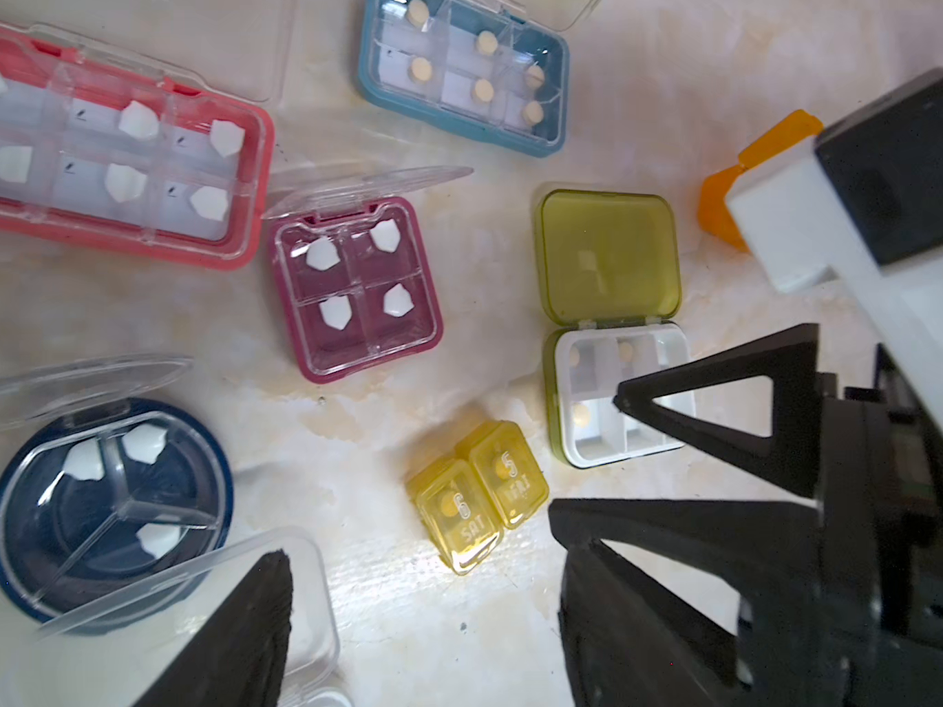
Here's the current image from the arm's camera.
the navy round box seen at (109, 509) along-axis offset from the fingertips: 5 centimeters
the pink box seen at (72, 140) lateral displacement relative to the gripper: left 13 centimeters
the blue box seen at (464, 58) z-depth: 24 centimeters
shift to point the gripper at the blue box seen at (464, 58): right 2 centimeters, up 9 centimeters
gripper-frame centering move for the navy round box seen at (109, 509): left 11 centimeters, down 4 centimeters
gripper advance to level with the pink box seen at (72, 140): 12 centimeters
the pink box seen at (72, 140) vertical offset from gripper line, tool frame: up 7 centimeters
